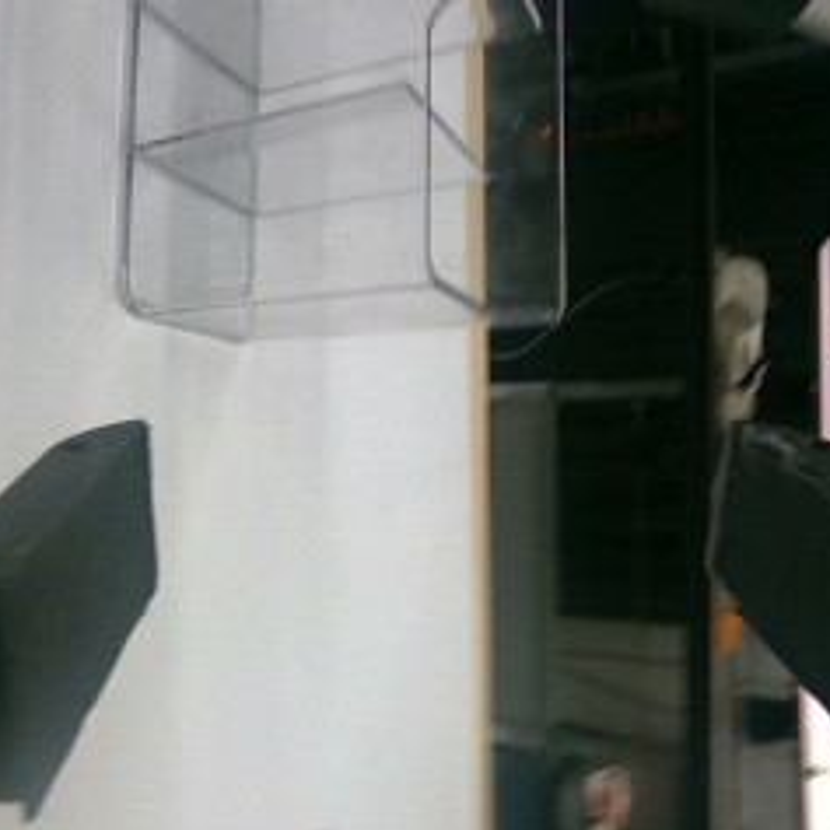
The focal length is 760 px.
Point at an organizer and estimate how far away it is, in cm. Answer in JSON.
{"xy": [341, 124], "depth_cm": 16.7}
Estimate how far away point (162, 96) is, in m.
0.208
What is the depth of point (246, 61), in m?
0.245
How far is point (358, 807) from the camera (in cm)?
30.0
